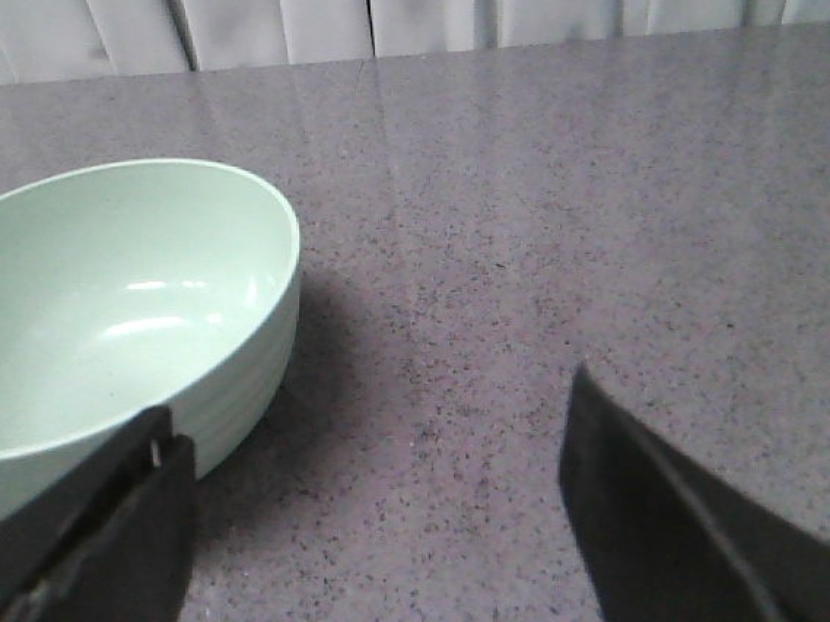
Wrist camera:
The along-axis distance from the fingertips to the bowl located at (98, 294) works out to 271 millimeters.
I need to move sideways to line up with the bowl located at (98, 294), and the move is 151 millimeters left.
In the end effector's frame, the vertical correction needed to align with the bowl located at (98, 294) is 91 millimeters down.
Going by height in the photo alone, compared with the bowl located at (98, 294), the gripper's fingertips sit lower.
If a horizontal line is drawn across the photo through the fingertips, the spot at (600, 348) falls above it.
